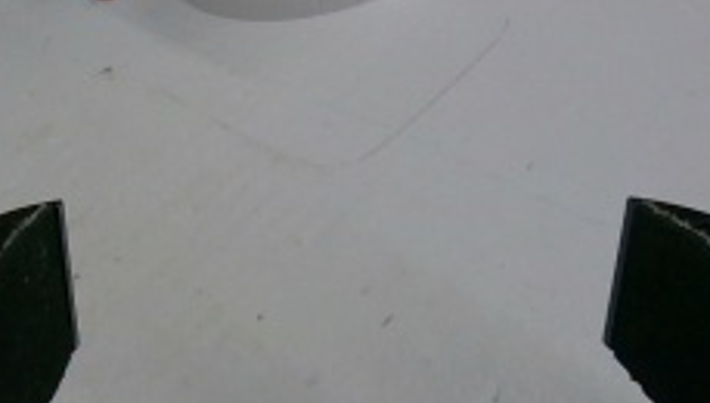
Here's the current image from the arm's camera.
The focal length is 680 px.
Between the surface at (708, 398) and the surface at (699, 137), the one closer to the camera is the surface at (708, 398).
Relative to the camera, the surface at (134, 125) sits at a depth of 31.6 cm.
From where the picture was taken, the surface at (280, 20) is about 36.3 cm away.
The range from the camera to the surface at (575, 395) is 20.1 cm.
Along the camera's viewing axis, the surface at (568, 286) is 22.8 cm out.
